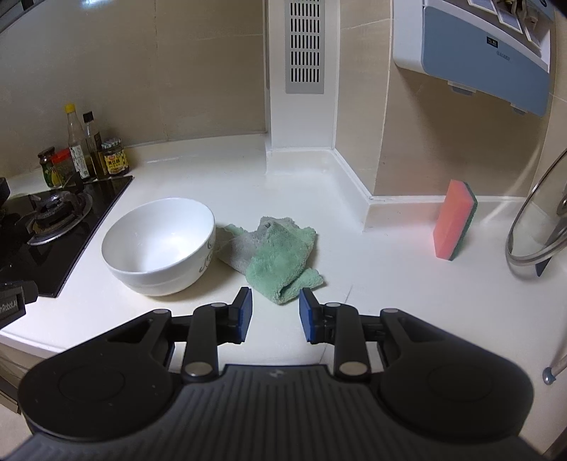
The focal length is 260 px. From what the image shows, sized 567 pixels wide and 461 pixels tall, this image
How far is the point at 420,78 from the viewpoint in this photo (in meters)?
0.28

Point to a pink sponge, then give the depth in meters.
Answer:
(455, 221), 0.327 meters

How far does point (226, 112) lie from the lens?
66.2cm

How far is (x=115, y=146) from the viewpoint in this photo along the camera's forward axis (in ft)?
1.97

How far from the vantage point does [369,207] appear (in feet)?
1.31

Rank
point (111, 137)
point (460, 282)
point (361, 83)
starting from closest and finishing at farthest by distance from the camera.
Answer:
point (460, 282), point (361, 83), point (111, 137)

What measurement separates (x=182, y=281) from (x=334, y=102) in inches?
18.79

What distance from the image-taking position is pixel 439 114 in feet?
1.04

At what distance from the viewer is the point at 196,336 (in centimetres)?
7.1

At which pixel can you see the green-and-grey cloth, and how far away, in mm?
[274,255], 333 mm

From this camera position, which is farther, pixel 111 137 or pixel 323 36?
pixel 111 137

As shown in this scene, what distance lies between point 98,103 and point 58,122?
182mm

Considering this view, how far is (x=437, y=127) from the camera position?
1.081 ft

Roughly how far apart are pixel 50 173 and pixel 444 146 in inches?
39.88

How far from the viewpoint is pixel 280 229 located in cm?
34.3

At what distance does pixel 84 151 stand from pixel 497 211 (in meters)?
1.06

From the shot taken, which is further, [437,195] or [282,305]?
[437,195]

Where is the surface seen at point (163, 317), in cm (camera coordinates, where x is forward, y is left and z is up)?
(8.1, 3.8, -3.0)

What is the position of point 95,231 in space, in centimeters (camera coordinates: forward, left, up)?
(44.4, 35.6, -0.6)

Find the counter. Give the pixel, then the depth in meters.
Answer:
(372, 283), 0.337 meters
